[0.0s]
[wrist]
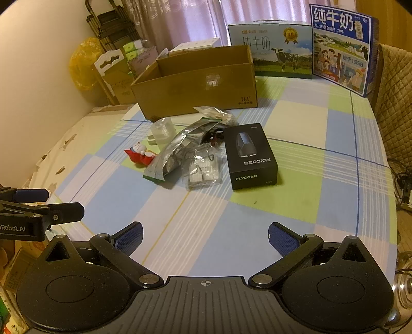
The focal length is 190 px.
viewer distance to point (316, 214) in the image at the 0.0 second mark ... 26.6 cm
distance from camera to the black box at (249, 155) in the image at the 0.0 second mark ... 31.6 cm
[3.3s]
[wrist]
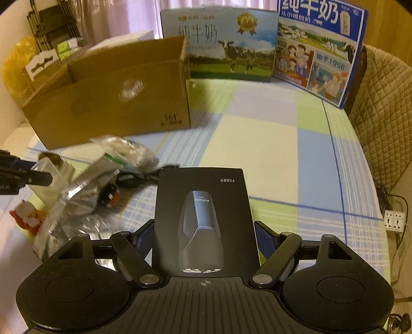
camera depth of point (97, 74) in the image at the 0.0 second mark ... 122.9 cm
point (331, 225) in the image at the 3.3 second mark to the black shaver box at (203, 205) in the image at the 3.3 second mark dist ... 19.5 cm
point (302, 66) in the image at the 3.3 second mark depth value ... 38.4 cm
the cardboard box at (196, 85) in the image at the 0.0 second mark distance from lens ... 44.5 cm
